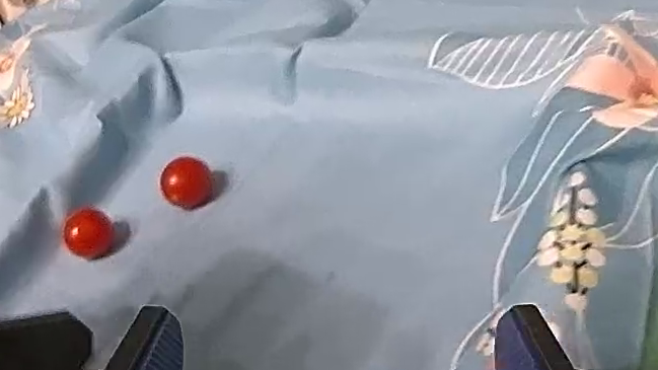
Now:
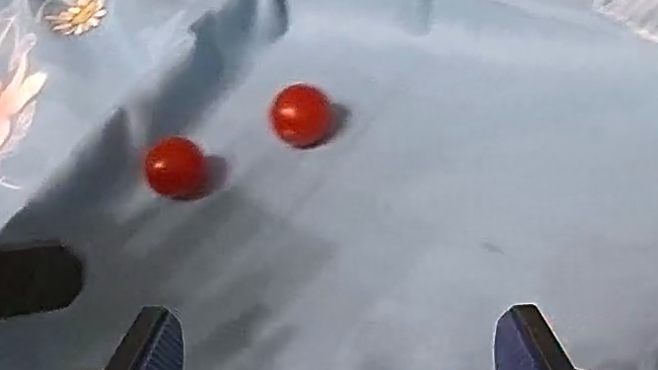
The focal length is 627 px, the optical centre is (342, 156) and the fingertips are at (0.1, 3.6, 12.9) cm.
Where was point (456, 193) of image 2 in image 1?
[313, 235]
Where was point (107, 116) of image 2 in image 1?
[33, 196]
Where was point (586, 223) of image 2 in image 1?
[416, 251]
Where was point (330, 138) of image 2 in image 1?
[212, 199]
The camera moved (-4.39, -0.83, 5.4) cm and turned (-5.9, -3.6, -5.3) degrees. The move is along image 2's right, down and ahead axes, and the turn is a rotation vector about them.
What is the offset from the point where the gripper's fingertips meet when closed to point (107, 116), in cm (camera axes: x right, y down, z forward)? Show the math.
Same point in image 1: (33, 196)
Lens distortion: too large to triangulate
Depth by eye ~ 27.7 cm
Right of the camera ~ -10.9 cm
Down from the camera ~ -1.9 cm
From the fingertips = (right, down, depth) - fingertips = (-10.9, -1.9, 27.7) - (0.1, 3.6, 12.9) = (-11.0, -5.5, 14.8) cm
Between the fingers? no
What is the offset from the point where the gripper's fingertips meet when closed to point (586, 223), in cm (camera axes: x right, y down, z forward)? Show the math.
Same point in image 1: (416, 251)
Lens distortion: too large to triangulate
Depth by eye ~ 21.4 cm
Right of the camera ~ 8.9 cm
Down from the camera ~ 2.4 cm
From the fingertips = (right, down, depth) - fingertips = (8.9, 2.4, 21.4) - (0.1, 3.6, 12.9) = (8.8, -1.2, 8.5) cm
Between the fingers? no
